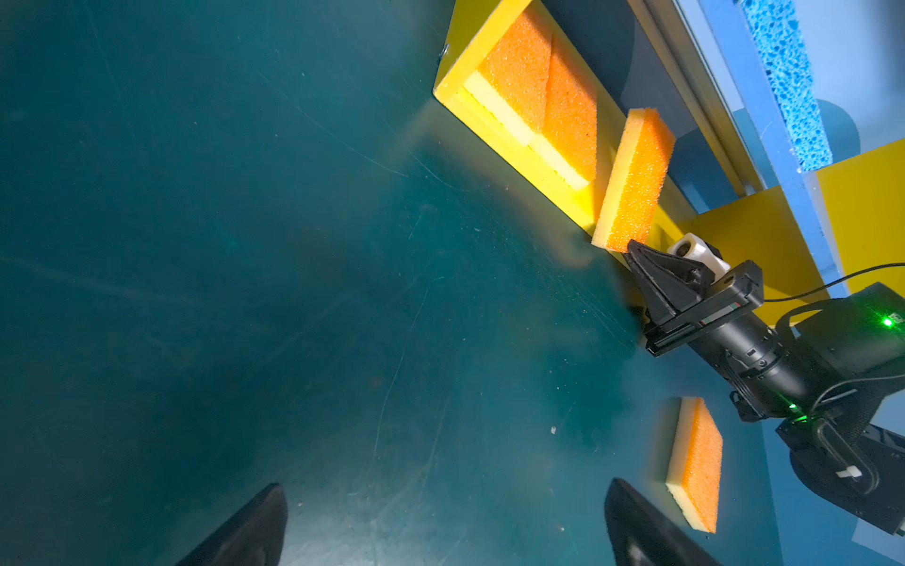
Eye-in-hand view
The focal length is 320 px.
Input: To focus on the blue sponge at (771,18) instead of the orange sponge at (648,140), should a photographer set the lens nearer or farther?
(1) nearer
(2) farther
Output: (1) nearer
Input: Moving the blue sponge at (771,18) away from the photo's centre by pulling: which side is the puller on, left or right?
(1) right
(2) left
Output: (1) right
